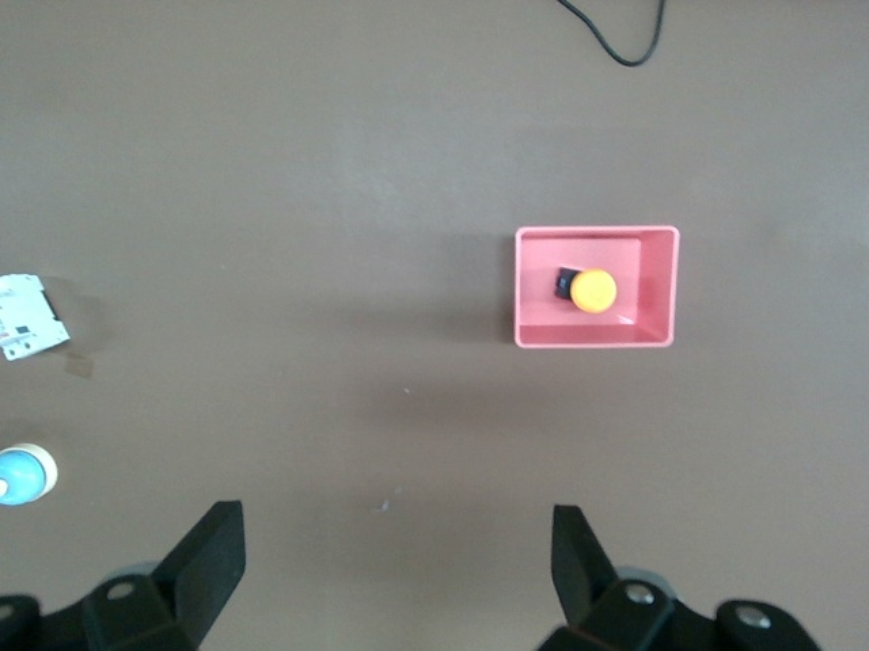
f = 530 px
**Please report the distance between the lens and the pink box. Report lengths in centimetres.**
The camera is separated from the pink box by 53.0 cm.

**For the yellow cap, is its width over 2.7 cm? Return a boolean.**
true

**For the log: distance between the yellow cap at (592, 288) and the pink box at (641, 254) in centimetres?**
The straight-line distance between the yellow cap at (592, 288) and the pink box at (641, 254) is 11.0 cm.

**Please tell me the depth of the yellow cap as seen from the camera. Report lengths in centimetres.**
The distance from the camera to the yellow cap is 45.7 cm.

